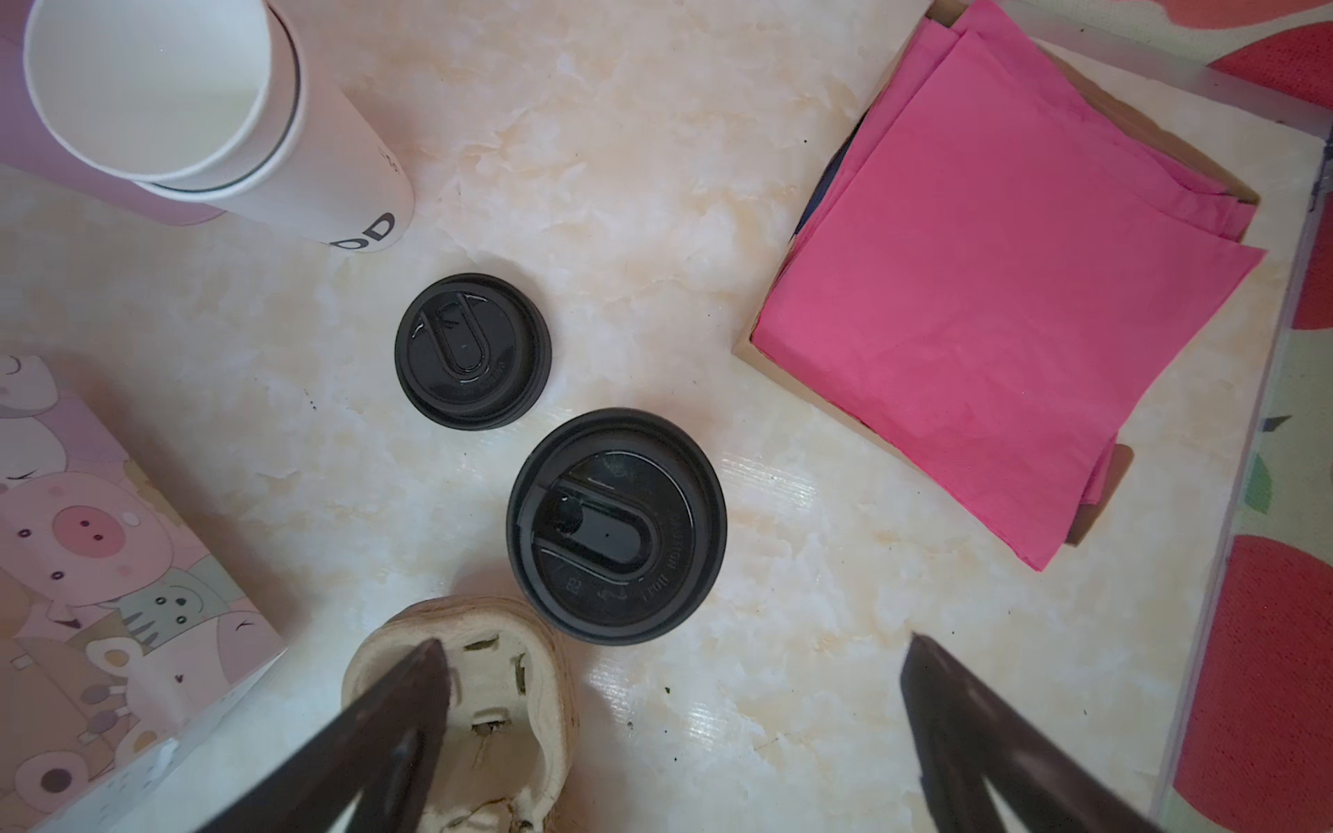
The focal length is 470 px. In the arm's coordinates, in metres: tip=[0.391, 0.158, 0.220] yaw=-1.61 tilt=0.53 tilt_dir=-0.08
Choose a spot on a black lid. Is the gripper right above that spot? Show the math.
Black lid: pixel (618, 507)
Spot straight below the gripper: (663, 553)
Error right in the image ~ -0.018 m
Error up in the image ~ 0.016 m
Image right, in the arm's axes = (cos(yaw), sin(yaw)) = (cos(-1.61), sin(-1.61)) = (-0.039, -0.999)
Image up, in the arm's axes = (-sin(yaw), cos(yaw)) = (0.999, -0.039)
Move = error right * image right + error up * image up = -0.018 * (-0.039, -0.999) + 0.016 * (0.999, -0.039) = (0.017, 0.017) m
Target = tip + move = (0.391, 0.158) + (0.017, 0.017) = (0.408, 0.175) m
Length of the move = sqrt(0.017**2 + 0.017**2) = 0.024 m
Lined up (within 0.02 m)? 0.024 >= 0.02, so no
